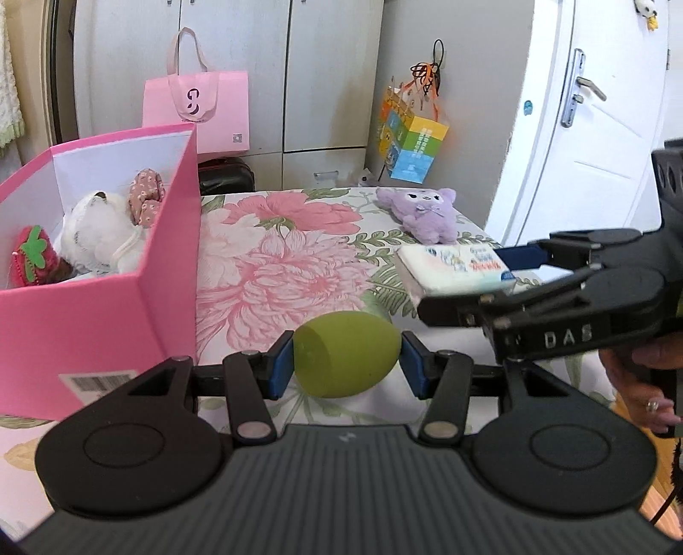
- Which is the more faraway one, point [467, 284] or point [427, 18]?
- Point [427, 18].
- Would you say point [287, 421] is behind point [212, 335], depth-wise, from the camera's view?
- Nope.
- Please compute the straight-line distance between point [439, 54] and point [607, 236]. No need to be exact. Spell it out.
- Eighty-four centimetres.
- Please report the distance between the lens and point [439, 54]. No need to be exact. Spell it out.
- Seventy-five centimetres.
